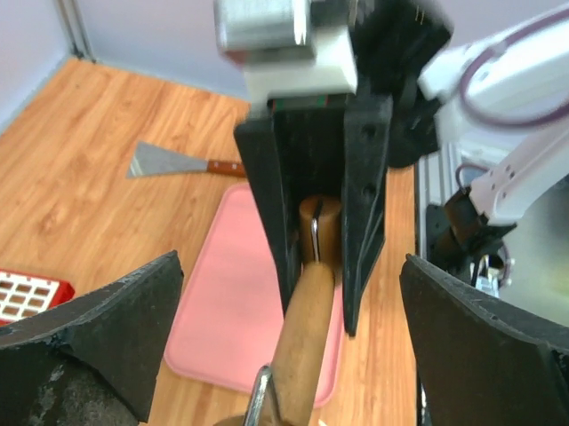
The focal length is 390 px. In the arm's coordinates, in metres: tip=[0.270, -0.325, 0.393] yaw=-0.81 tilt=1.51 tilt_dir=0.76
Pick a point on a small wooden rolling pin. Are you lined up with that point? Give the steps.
Small wooden rolling pin: pixel (301, 343)
Spot straight below the gripper: (252, 415)
Gap right in the image ~ 0.012 m
Gap up in the image ~ -0.015 m (as if seen from straight overhead; perspective puts the point's pixel above the landing spot)
Image right, in the arm's axes = (cos(yaw), sin(yaw)) = (cos(-0.81), sin(-0.81)) = (0.689, -0.724)
Image up, in the arm's axes = (-sin(yaw), cos(yaw)) = (0.724, 0.689)
Move = gap right * image right + gap up * image up = 0.012 * (0.689, -0.724) + (-0.015) * (0.724, 0.689) = (-0.003, -0.019) m
Target = tip + move = (0.270, -0.325) + (-0.003, -0.019) = (0.267, -0.344) m
Length of the move = sqrt((-0.003)**2 + (-0.019)**2) = 0.019 m
Lined up (within 0.02 m)? 0.019 < 0.02, so yes
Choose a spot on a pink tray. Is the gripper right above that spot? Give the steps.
Pink tray: pixel (228, 319)
Spot straight below the gripper: (252, 415)
Gap right in the image ~ -0.040 m
Gap up in the image ~ 0.114 m
Image right, in the arm's axes = (cos(yaw), sin(yaw)) = (cos(-0.81), sin(-0.81)) = (0.689, -0.724)
Image up, in the arm's axes = (-sin(yaw), cos(yaw)) = (0.724, 0.689)
Move = gap right * image right + gap up * image up = -0.040 * (0.689, -0.724) + 0.114 * (0.724, 0.689) = (0.055, 0.108) m
Target = tip + move = (0.270, -0.325) + (0.055, 0.108) = (0.325, -0.217) m
Length of the move = sqrt(0.055**2 + 0.108**2) = 0.121 m
Lined up (within 0.02 m)? 0.121 >= 0.02, so no
